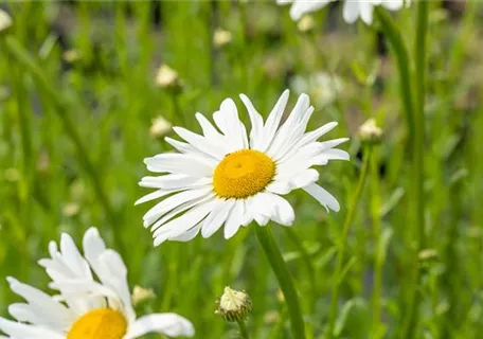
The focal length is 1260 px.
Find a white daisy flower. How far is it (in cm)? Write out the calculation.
Location: (237, 173)
Opposite edges: (136, 202), (345, 139)
Size in pixels = √((345 - 136)² + (202 - 139)²) = 218 px
True size ≈ 6.7 cm
Distance = focal length · true size / size in pixels = 1260 · 6.7 / 218 = 38.7 cm
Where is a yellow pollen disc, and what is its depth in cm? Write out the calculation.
Location: (243, 174)
Opposite edges: (214, 185), (273, 162)
Size in pixels = √((273 - 214)² + (185 - 162)²) = 63 px
True size ≈ 1.9 cm
Distance = focal length · true size / size in pixels = 1260 · 1.9 / 63 = 38.0 cm
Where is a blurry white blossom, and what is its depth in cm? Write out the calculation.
Location: (319, 87)
Opposite edges: (291, 83), (341, 90)
Size in pixels = √((341 - 291)² + (90 - 83)²) = 50 px
True size ≈ 3.1 cm
Distance = focal length · true size / size in pixels = 1260 · 3.1 / 50 = 78.1 cm
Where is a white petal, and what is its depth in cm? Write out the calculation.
Location: (174, 181)
Opposite edges: (139, 183), (212, 180)
Size in pixels = √((212 - 139)² + (183 - 180)²) = 73 px
True size ≈ 2.3 cm
Distance = focal length · true size / size in pixels = 1260 · 2.3 / 73 = 39.7 cm
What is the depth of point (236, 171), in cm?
38.3
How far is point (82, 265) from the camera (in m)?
0.41
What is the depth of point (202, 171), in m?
0.40
